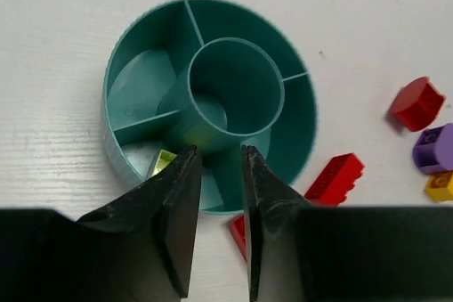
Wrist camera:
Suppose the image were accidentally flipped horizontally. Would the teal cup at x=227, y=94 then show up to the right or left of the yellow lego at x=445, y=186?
right
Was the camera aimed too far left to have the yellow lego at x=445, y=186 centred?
yes
